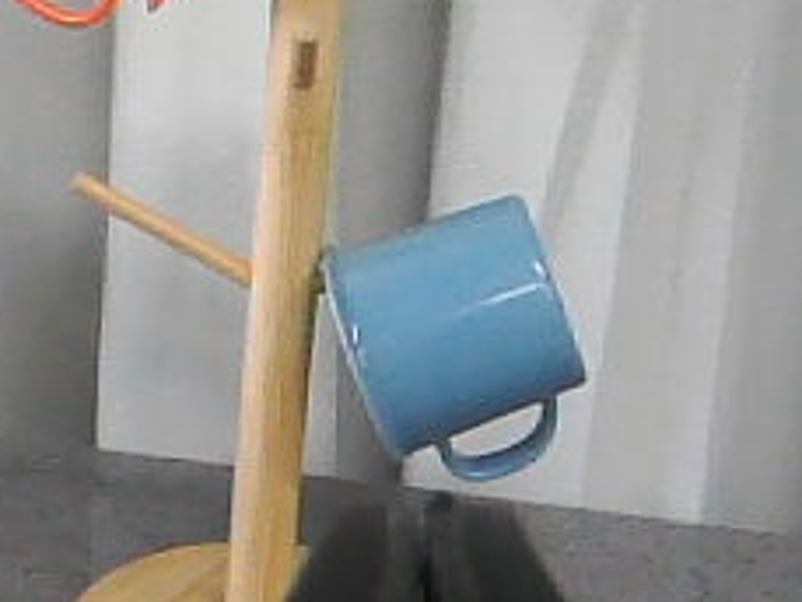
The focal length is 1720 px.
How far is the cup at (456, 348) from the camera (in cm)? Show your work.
Actual span: about 6.8 cm
Edges: (357, 381), (566, 312)
Apparent span = sqrt((566 - 357)^2 + (381 - 312)^2) = 220 px
Depth = focal length * actual span / apparent span = 1720 * 6.8 / 220 = 53.2 cm
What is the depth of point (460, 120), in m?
0.68
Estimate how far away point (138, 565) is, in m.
0.61
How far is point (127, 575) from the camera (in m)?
0.61
